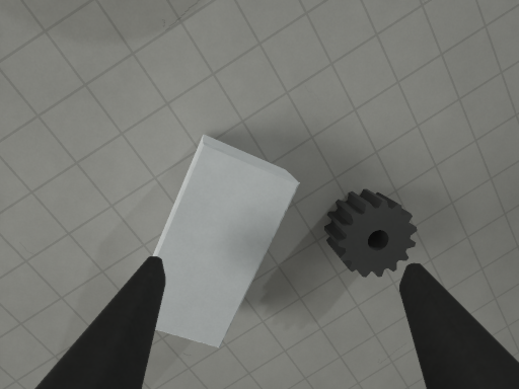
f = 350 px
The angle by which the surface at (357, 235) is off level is 0°.
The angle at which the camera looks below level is 72°.
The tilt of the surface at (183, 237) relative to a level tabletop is 0°.
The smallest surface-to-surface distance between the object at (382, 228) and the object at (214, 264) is 2.7cm.
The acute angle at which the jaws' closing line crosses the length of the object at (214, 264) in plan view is 67°.
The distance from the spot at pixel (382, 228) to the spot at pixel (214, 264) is 7.0cm.
